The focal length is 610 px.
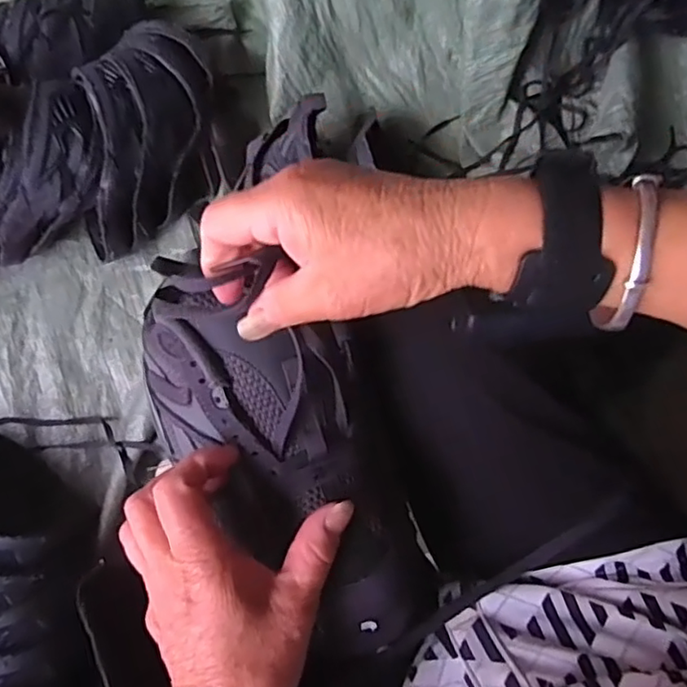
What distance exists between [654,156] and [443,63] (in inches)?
12.80

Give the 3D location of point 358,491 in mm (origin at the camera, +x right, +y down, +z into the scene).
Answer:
(8, 81, 336)

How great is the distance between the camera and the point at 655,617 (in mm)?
336

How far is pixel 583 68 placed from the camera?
0.889 meters

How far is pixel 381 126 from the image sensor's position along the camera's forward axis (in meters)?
0.875

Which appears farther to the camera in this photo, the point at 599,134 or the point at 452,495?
the point at 599,134

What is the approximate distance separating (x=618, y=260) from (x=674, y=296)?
0.033m

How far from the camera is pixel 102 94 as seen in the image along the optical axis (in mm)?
702

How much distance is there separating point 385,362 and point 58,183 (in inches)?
20.50

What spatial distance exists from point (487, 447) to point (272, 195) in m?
0.212

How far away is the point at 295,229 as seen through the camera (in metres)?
0.252

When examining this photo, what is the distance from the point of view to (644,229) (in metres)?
0.229

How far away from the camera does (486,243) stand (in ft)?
0.779

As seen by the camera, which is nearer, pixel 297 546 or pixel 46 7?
pixel 297 546

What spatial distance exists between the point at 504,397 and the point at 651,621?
0.142 metres

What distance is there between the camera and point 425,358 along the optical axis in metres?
0.372

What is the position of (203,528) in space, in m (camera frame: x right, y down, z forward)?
(-0.067, 0.088, 0.292)

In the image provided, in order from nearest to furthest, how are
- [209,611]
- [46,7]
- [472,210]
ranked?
[472,210], [209,611], [46,7]

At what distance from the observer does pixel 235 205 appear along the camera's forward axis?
26.6cm

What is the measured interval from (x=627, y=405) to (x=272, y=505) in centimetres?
58.8

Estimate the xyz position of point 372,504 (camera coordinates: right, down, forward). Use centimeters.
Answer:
(1.6, 8.7, 33.4)

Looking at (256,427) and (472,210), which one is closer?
(472,210)

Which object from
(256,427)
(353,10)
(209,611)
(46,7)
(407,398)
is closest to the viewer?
(209,611)
